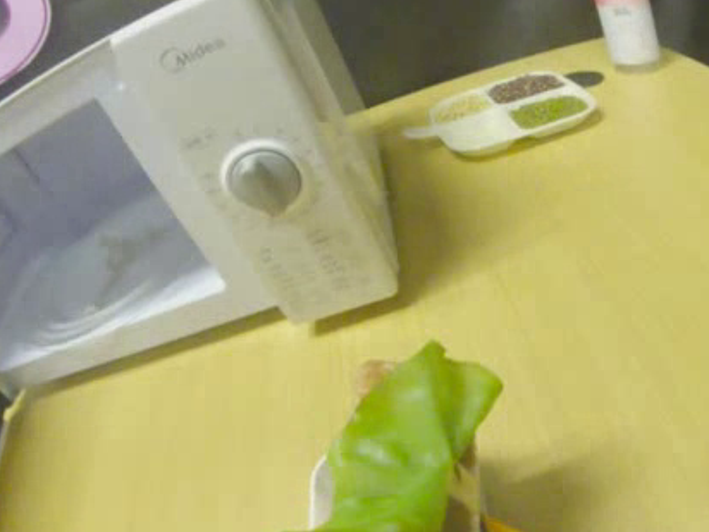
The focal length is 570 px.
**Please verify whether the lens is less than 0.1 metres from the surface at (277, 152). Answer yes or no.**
No.

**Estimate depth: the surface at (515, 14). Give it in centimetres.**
About 62.7 centimetres.

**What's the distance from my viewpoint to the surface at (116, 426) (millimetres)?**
About 389 millimetres.

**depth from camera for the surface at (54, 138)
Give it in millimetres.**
About 343 millimetres.

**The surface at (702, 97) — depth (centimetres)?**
About 45.0 centimetres.

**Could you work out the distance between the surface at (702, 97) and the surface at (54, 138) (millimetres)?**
About 577 millimetres.

